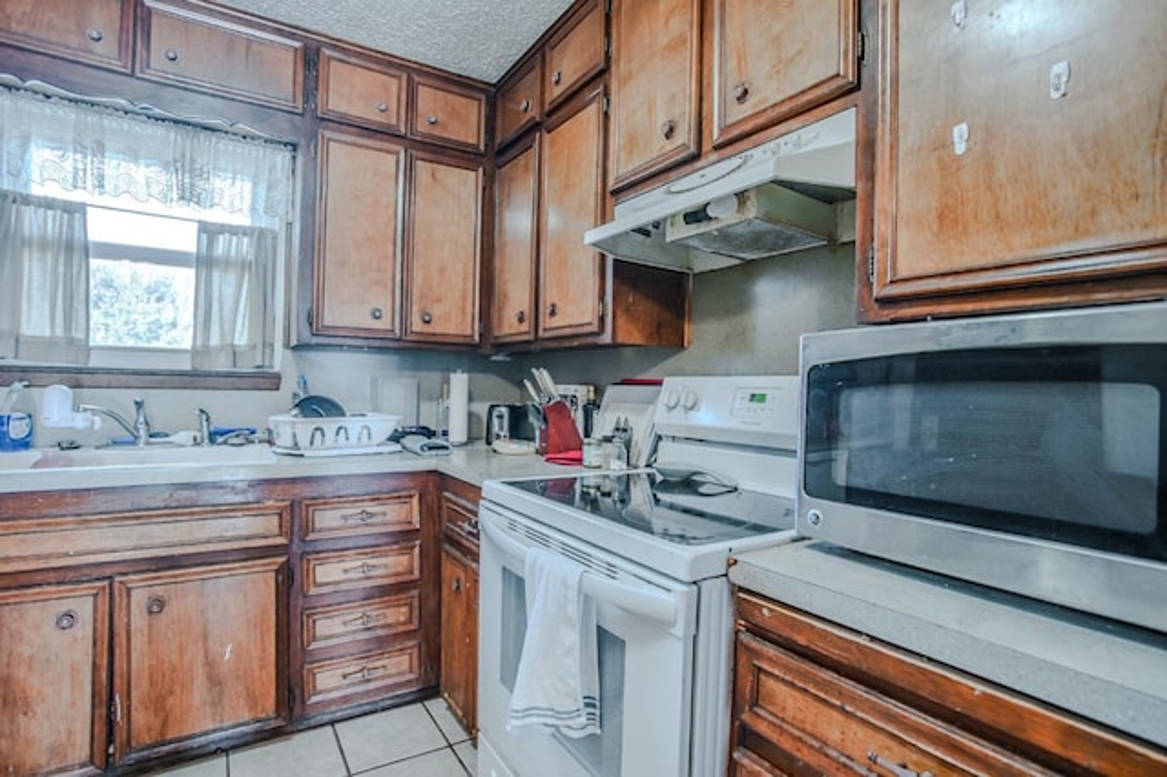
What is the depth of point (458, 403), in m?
2.480
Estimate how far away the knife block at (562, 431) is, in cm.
213.5
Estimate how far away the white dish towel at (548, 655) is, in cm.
113.7
